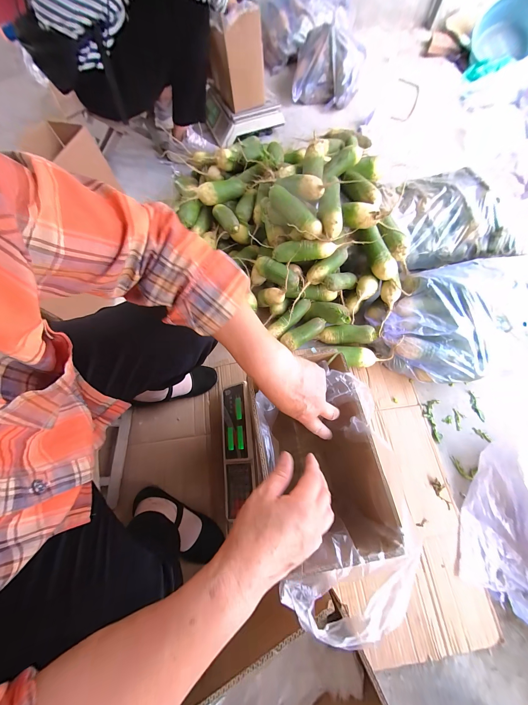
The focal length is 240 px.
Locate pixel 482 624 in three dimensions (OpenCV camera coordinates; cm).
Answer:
(48.0, 59.6, 53.3)

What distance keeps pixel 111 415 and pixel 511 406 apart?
3.279 feet

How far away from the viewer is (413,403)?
710 millimetres

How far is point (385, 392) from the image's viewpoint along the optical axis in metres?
0.72

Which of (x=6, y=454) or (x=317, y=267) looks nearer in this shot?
(x=6, y=454)

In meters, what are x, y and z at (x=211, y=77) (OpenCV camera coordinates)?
(-0.250, -1.307, 1.156)

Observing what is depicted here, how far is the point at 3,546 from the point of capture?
19.8 centimetres

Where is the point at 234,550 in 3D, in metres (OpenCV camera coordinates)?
(-0.026, 0.170, 0.209)

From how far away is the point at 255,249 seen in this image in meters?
0.81

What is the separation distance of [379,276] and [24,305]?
30.41 inches

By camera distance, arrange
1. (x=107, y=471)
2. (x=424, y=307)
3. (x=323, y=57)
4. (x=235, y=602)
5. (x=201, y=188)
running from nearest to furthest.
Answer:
(x=235, y=602) → (x=107, y=471) → (x=424, y=307) → (x=201, y=188) → (x=323, y=57)

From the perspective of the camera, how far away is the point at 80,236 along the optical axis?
0.19 metres

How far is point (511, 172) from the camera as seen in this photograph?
1.13 meters

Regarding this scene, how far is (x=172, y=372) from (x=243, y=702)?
0.51 meters

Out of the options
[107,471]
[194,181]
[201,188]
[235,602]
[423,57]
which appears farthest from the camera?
[423,57]

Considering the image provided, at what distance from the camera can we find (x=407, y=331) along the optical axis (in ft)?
2.18

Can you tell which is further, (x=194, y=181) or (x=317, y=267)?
(x=194, y=181)

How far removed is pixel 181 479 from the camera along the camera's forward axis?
64.4 cm

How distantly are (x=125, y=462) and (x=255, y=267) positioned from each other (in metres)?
0.65

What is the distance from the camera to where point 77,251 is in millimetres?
191

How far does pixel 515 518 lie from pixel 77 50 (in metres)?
1.81

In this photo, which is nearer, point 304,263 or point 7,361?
point 7,361

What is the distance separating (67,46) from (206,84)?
0.66 meters
